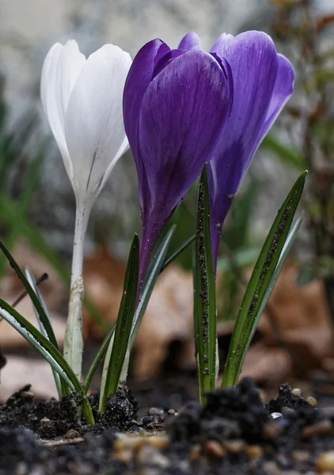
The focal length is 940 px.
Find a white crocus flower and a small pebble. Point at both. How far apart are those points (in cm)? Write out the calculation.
White crocus flower: pixel (85, 142), depth ~ 31.5 cm
Small pebble: pixel (152, 457), depth ~ 24.3 cm
Gap across the image ~ 9.2 cm
Depth gap = 31.5 - 24.3 = 7.2 cm
Total distance = sqrt(gap across the image**2 + depth gap**2) = sqrt(9.2**2 + 7.2**2) = 11.7 cm
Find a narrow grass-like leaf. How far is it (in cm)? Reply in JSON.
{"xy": [203, 296], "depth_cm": 30.6}
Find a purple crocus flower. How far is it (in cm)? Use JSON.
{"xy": [173, 125], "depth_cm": 28.7}
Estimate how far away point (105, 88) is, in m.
0.31
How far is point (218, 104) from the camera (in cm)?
28.6
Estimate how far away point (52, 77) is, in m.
0.32
